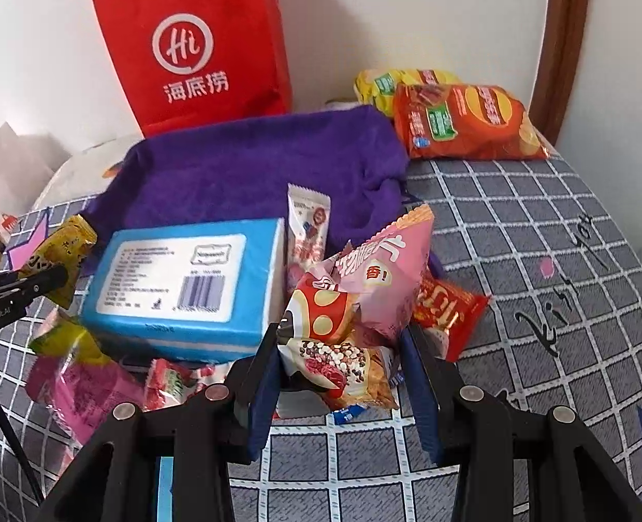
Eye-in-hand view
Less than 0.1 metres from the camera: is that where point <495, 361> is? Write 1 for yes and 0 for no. 0
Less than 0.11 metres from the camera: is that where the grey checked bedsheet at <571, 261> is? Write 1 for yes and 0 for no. 0
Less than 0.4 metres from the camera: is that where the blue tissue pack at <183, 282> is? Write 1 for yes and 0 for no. 1
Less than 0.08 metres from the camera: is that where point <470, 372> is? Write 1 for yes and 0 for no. 0
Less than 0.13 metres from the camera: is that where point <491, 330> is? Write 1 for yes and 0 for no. 0
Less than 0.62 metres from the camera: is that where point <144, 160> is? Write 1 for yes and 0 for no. 1
